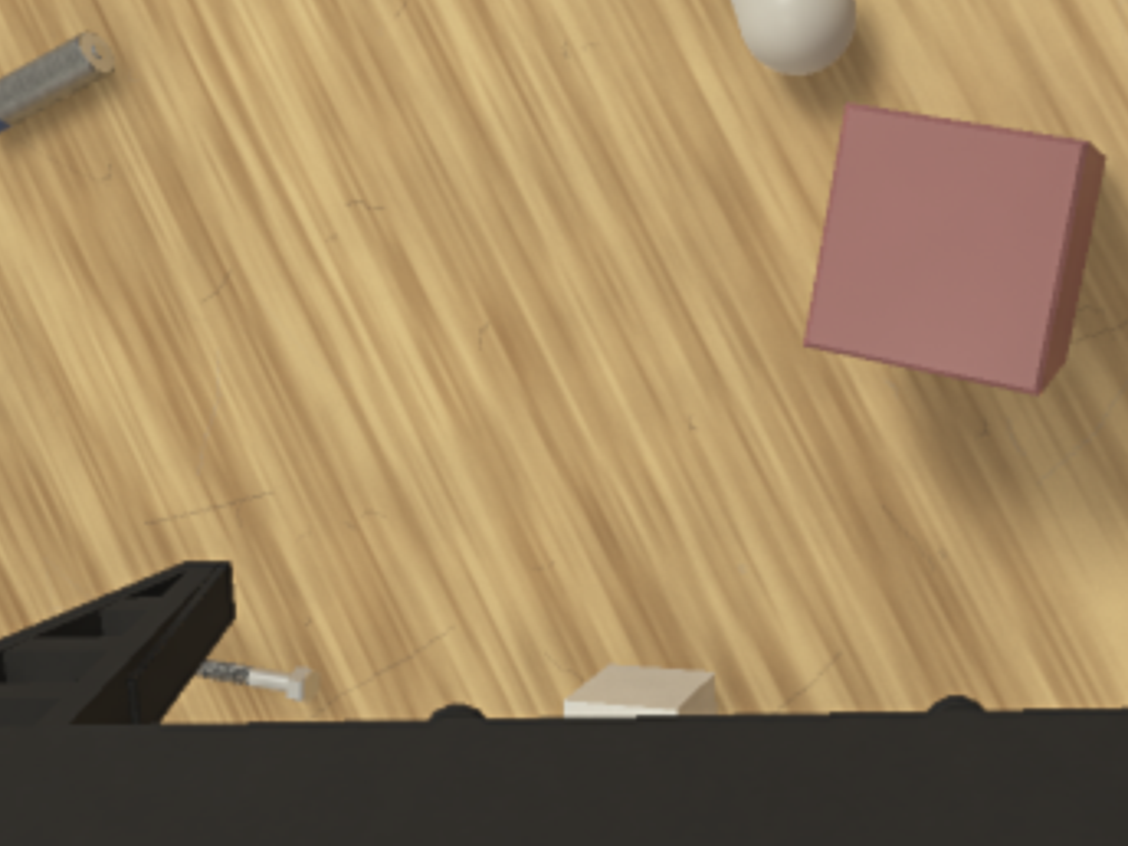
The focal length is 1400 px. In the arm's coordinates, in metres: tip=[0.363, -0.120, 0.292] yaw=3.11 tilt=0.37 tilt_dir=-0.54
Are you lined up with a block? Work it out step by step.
Block: at (955, 247)
Spot straight below the gripper: (976, 373)
Offset right in the picture: about 0.006 m
Offset up in the picture: about 0.034 m
Picture right, in the arm's axes = (cos(yaw), sin(yaw)) = (cos(3.11), sin(3.11)) = (-1.000, 0.032)
Picture up, in the arm's axes = (-sin(yaw), cos(yaw)) = (-0.032, -1.000)
Move = offset right * picture right + offset up * picture up = 0.006 * (-1.000, 0.032) + 0.034 * (-0.032, -1.000) = (-0.007, -0.034) m
Goal = tip + move = (0.363, -0.120) + (-0.007, -0.034) = (0.356, -0.154) m
Distance to move = sqrt((-0.007)^2 + (-0.034)^2) = 0.035 m
Lined up (within 0.02 m)? 0.035 >= 0.02, so no
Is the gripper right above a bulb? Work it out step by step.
Bulb: at (782, 1)
Spot straight below the gripper: (976, 373)
Offset right in the picture: about -0.044 m
Offset up in the picture: about 0.093 m
Picture right, in the arm's axes = (cos(yaw), sin(yaw)) = (cos(3.11), sin(3.11)) = (-1.000, 0.032)
Picture up, in the arm's axes = (-sin(yaw), cos(yaw)) = (-0.032, -1.000)
Move = offset right * picture right + offset up * picture up = -0.044 * (-1.000, 0.032) + 0.093 * (-0.032, -1.000) = (0.041, -0.094) m
Goal = tip + move = (0.363, -0.120) + (0.041, -0.094) = (0.404, -0.214) m
Distance to move = sqrt(0.041^2 + (-0.094)^2) = 0.103 m
Lined up (within 0.02 m)? 0.103 >= 0.02, so no
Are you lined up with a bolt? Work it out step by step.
Bolt: at (257, 677)
Spot straight below the gripper: (976, 373)
Offset right in the picture: about -0.215 m
Offset up in the picture: about -0.098 m
Picture right, in the arm's axes = (cos(yaw), sin(yaw)) = (cos(3.11), sin(3.11)) = (-1.000, 0.032)
Picture up, in the arm's axes = (-sin(yaw), cos(yaw)) = (-0.032, -1.000)
Move = offset right * picture right + offset up * picture up = -0.215 * (-1.000, 0.032) + (-0.098) * (-0.032, -1.000) = (0.218, 0.091) m
Goal = tip + move = (0.363, -0.120) + (0.218, 0.091) = (0.581, -0.029) m
Distance to move = sqrt(0.218^2 + 0.091^2) = 0.236 m
Lined up (within 0.02 m)? 0.236 >= 0.02, so no
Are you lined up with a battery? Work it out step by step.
Battery: at (37, 83)
Spot straight below the gripper: (976, 373)
Offset right in the picture: about -0.283 m
Offset up in the picture: about 0.082 m
Picture right, in the arm's axes = (cos(yaw), sin(yaw)) = (cos(3.11), sin(3.11)) = (-1.000, 0.032)
Picture up, in the arm's axes = (-sin(yaw), cos(yaw)) = (-0.032, -1.000)
Move = offset right * picture right + offset up * picture up = -0.283 * (-1.000, 0.032) + 0.082 * (-0.032, -1.000) = (0.280, -0.091) m
Goal = tip + move = (0.363, -0.120) + (0.280, -0.091) = (0.643, -0.211) m
Distance to move = sqrt(0.280^2 + (-0.091)^2) = 0.294 m
Lined up (within 0.02 m)? 0.294 >= 0.02, so no
